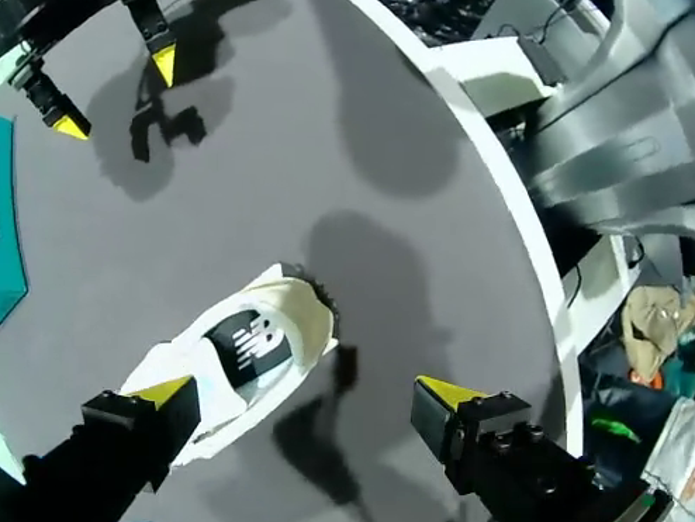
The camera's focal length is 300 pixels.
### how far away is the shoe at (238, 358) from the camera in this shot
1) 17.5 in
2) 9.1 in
2

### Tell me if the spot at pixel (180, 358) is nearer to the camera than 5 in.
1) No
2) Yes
1

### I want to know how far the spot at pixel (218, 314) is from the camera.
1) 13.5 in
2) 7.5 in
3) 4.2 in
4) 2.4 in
2

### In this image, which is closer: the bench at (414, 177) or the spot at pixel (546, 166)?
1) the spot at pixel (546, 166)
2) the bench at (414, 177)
2

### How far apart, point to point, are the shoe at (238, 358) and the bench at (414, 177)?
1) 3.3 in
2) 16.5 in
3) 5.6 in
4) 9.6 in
4

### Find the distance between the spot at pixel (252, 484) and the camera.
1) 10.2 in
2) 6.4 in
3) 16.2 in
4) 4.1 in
1

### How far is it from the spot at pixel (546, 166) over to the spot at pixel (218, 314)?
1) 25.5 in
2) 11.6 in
1

